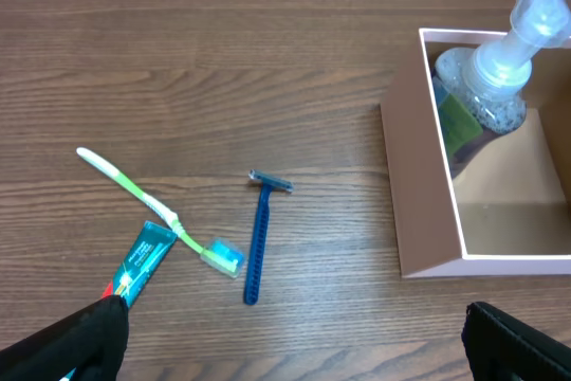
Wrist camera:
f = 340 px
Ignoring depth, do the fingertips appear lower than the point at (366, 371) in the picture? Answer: No.
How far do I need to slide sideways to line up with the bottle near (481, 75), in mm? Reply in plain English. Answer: 133 mm to the right to line up with the bottle near (481, 75).
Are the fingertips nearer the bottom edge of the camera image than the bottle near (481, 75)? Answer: Yes.
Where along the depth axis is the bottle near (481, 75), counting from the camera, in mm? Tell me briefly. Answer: Roughly 247 mm from the viewpoint.
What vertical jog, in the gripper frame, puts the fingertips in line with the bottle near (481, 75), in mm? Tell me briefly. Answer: 39 mm up.
